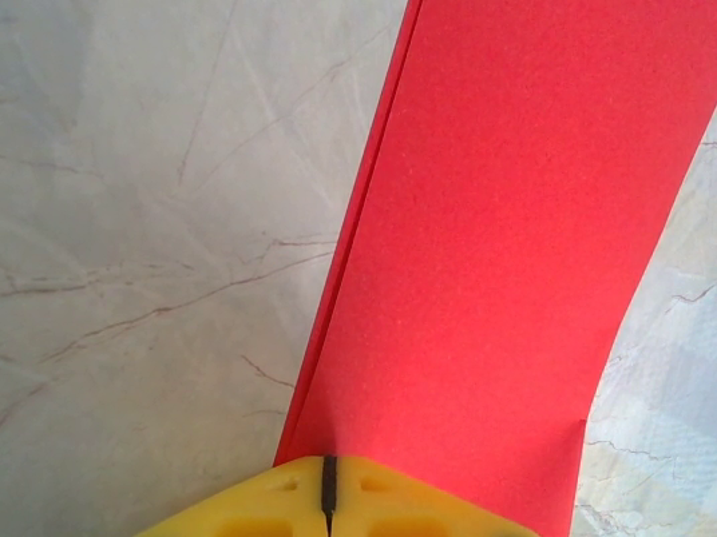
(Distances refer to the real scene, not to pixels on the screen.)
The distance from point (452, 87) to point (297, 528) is 6.6 centimeters.
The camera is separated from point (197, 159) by 6.0 centimeters.
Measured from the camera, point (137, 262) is 6.0 centimeters away.
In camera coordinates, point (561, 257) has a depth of 11.4 centimeters.
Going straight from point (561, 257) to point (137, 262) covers 8.8 centimeters.
